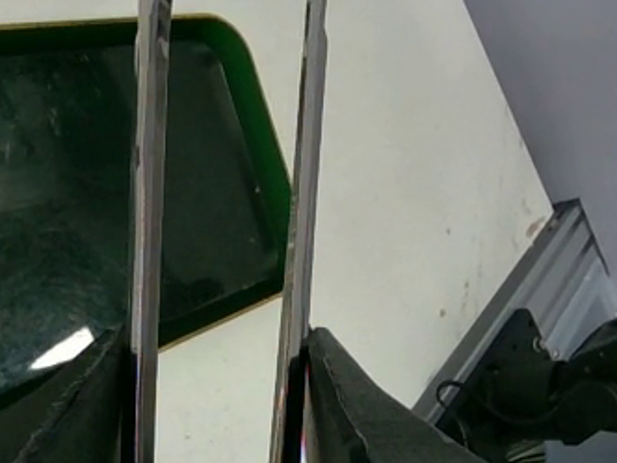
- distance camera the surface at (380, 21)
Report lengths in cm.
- about 62.2 centimeters
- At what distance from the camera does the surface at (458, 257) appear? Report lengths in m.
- about 0.646 meters
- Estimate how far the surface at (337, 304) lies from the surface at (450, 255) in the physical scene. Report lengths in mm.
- about 158 millimeters
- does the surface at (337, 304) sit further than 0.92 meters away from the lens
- no
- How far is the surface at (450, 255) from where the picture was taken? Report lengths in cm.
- about 63.9 centimeters
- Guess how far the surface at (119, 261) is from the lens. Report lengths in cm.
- about 39.7 centimeters
